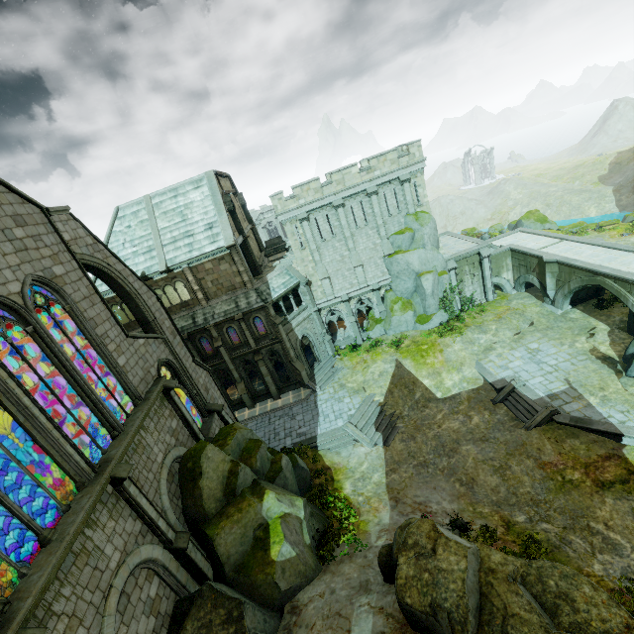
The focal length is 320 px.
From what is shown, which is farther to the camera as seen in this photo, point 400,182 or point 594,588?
point 400,182

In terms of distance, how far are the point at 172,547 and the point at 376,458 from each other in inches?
533

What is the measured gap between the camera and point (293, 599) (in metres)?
12.9

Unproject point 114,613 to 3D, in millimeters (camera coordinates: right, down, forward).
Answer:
(-6356, 9308, 9945)

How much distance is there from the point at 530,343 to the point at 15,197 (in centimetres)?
3285

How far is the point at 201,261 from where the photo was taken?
87.0ft

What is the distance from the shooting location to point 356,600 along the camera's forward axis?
1148 cm

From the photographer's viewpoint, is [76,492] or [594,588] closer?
[594,588]

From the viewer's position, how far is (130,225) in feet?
90.2

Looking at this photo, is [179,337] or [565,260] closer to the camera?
[179,337]

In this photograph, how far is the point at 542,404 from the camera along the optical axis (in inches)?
804

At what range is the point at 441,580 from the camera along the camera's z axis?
925cm

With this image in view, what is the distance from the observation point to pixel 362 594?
38.5ft

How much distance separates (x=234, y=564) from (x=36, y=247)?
15274 mm

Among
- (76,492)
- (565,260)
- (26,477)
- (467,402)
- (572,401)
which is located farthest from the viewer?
(565,260)

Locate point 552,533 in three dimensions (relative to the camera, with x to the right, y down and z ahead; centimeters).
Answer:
(1159, 1066, 1561)

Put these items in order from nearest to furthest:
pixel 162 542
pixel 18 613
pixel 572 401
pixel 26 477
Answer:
pixel 18 613 → pixel 162 542 → pixel 26 477 → pixel 572 401

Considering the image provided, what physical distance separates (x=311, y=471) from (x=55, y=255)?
1908 cm

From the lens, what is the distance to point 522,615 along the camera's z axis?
8.34m

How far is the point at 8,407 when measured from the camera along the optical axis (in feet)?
31.3

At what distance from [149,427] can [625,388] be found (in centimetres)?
2725

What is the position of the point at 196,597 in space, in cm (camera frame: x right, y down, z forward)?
(-433, 1011, 1141)

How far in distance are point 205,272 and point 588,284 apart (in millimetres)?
30246
